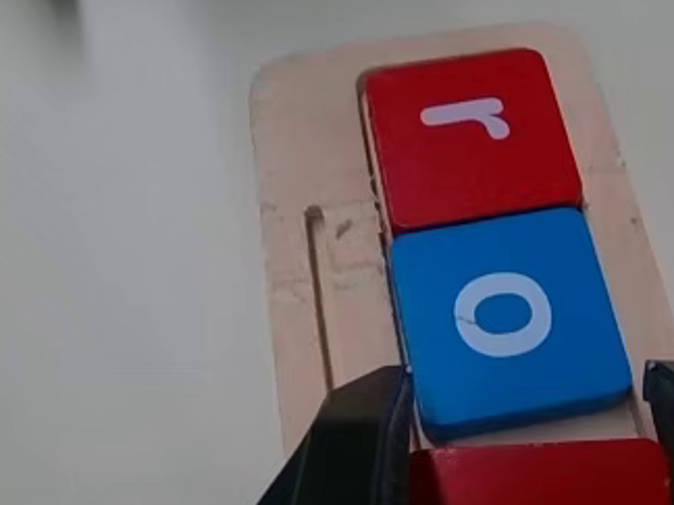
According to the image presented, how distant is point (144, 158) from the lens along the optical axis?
0.501 feet

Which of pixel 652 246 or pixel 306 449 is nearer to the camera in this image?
pixel 306 449

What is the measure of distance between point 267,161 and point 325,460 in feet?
0.245

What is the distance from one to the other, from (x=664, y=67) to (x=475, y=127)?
4.7cm

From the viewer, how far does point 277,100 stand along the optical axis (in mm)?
146

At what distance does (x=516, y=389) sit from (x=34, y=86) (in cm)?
11.0

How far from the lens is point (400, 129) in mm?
129

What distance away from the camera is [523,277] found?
4.49 inches

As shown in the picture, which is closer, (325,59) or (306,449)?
(306,449)

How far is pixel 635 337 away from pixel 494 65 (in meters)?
0.050

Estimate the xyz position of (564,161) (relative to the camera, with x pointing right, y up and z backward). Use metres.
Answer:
(0.035, 0.014, -0.124)

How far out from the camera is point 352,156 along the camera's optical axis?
0.445 ft

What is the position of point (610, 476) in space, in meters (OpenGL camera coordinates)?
(0.032, -0.026, -0.090)

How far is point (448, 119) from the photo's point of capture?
12.9cm

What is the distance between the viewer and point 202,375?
131 millimetres

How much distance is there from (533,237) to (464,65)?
1.36 inches

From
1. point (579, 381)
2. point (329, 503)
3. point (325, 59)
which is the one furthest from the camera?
point (325, 59)

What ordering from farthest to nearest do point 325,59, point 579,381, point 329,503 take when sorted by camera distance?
point 325,59 → point 579,381 → point 329,503

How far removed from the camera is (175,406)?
129 mm

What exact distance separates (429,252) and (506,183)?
0.016 metres

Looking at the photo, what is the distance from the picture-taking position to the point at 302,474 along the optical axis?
0.237 ft

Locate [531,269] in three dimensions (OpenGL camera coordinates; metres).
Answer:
(0.028, -0.002, -0.114)

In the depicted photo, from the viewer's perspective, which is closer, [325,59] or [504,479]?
[504,479]
